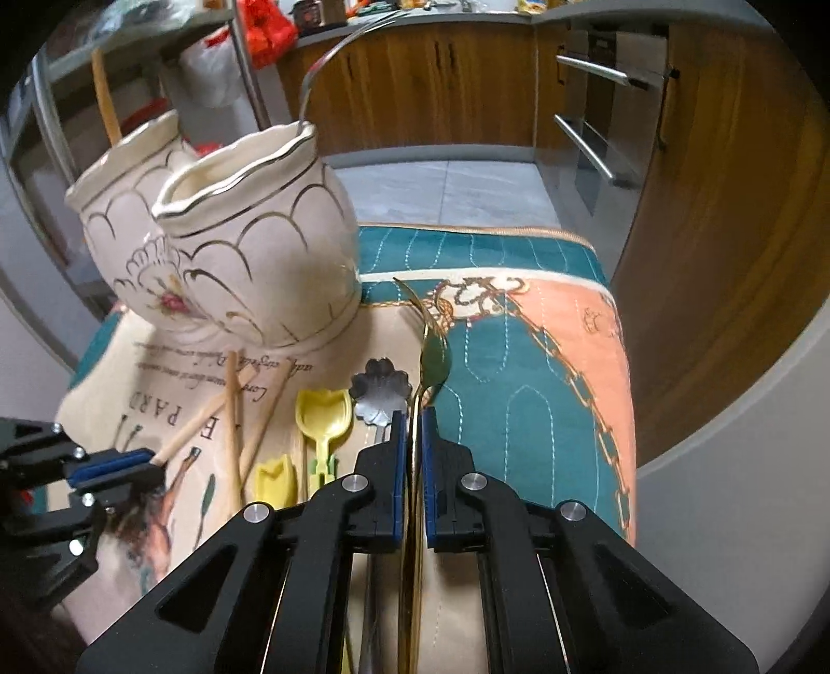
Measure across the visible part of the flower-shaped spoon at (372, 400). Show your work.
Physical span ≈ 2.8 cm
Endpoints: (356, 417), (402, 371)
Span in pixels = √((402 − 356)² + (417 − 371)²) = 65 px
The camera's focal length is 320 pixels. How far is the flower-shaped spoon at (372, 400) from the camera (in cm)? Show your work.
Depth = focal length × physical span / span in pixels = 320 × 2.8 / 65 = 13.8 cm
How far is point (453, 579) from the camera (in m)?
0.09
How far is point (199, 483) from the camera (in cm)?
11.9
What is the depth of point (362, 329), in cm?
16.4
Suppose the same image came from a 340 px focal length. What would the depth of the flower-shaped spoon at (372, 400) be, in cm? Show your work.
Depth = focal length × physical span / span in pixels = 340 × 2.8 / 65 = 14.6 cm
